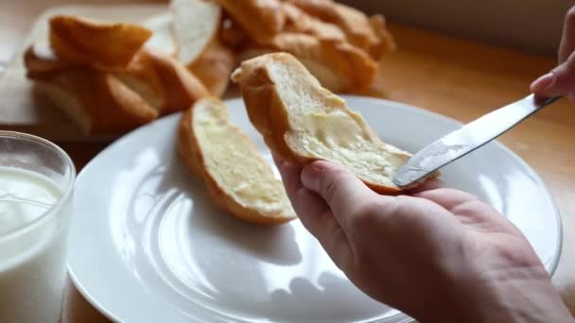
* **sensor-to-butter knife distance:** 56.4 centimeters
